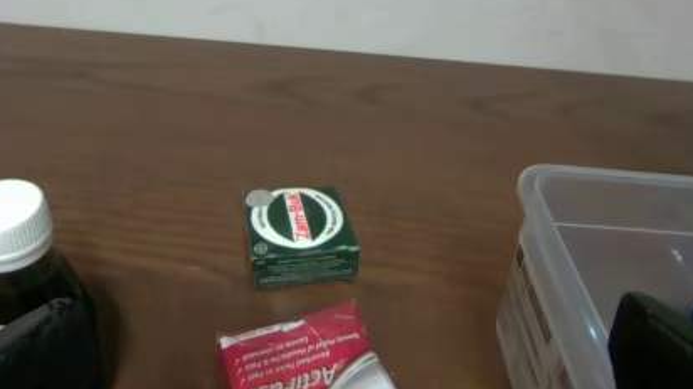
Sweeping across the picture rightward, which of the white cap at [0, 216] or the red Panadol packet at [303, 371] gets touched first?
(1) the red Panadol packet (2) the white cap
2
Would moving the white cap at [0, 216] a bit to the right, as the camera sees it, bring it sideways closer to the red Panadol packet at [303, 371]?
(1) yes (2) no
1
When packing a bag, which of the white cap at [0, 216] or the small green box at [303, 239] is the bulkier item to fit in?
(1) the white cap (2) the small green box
2
